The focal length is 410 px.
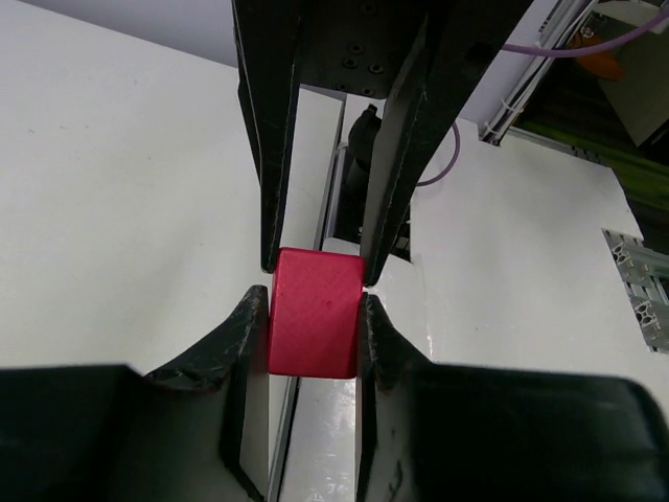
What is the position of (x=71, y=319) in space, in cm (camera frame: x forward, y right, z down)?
(41.1, -26.6, 6.5)

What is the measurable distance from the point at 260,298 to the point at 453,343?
44.4 cm

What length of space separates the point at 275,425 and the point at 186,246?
1.546 ft

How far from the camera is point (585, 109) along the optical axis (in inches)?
122.85

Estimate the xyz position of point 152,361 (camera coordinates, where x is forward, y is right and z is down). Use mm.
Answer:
(410, -183, 107)

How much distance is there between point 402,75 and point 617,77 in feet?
8.175

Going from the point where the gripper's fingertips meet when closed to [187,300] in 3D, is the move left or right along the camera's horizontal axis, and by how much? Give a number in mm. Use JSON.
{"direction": "left", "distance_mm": 158}

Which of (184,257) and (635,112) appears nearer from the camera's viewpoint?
(184,257)

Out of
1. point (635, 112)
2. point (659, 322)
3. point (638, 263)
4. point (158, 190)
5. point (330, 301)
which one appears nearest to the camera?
point (330, 301)

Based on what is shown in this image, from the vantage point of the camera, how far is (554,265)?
664 mm

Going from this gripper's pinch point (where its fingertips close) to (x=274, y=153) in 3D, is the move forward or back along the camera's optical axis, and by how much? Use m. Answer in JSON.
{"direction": "back", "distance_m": 0.030}

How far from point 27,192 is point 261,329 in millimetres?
517

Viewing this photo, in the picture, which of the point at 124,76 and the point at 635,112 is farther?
the point at 635,112

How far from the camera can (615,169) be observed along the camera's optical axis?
2.701 meters

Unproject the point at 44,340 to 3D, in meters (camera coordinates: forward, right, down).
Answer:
(0.394, -0.281, 0.083)

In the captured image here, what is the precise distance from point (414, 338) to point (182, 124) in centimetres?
46.1

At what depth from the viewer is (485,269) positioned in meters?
0.619

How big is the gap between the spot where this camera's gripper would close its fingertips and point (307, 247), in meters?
0.403

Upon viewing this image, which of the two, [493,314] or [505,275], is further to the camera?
[505,275]

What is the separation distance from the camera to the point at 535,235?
0.694 meters

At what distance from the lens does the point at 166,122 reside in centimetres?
61.5

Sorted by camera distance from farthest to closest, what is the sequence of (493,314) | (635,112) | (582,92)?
(582,92), (635,112), (493,314)

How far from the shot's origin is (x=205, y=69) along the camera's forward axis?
71.8cm

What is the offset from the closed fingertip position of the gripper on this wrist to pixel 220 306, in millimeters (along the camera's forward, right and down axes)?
(315, -123, 42)

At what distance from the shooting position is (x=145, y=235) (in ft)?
1.611

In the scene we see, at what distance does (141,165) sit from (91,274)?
0.179 meters

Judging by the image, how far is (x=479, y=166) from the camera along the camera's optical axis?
30.25 inches
